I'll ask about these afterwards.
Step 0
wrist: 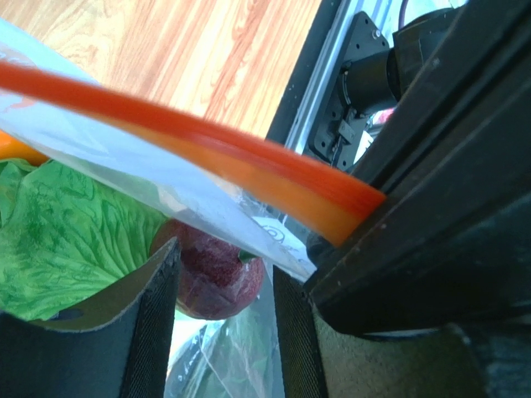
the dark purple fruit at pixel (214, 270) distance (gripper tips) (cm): 1.3
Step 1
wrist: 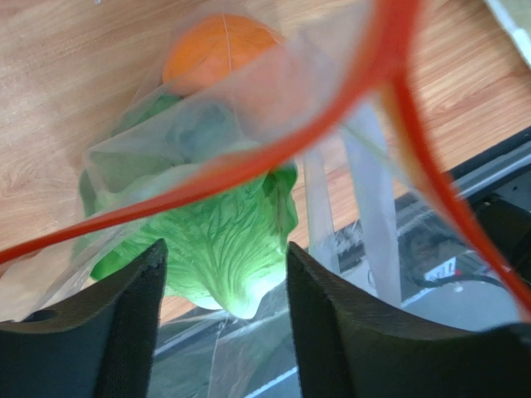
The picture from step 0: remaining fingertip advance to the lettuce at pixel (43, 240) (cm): 2.8
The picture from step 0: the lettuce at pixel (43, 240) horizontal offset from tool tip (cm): left 10.1
